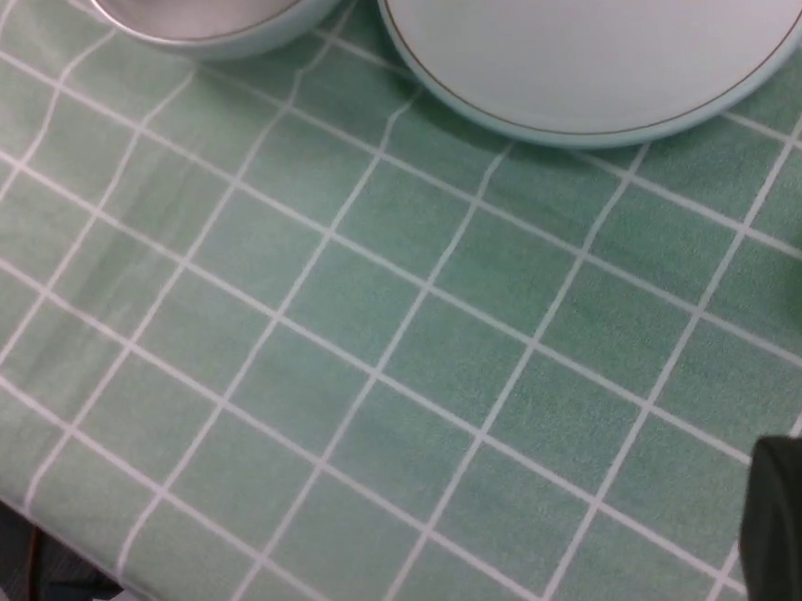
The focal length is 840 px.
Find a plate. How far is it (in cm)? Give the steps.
Pixel: (589, 38)
Edge pixels: (394, 40), (799, 40)
Size in the image = 799 - 394 = 405 px
Physical size ~ 16.0 cm
Depth = focal length * physical size / size in the image = 840 * 16.0 / 405 = 33.2 cm
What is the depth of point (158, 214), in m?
0.354
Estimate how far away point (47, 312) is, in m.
0.348
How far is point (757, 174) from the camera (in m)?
0.324
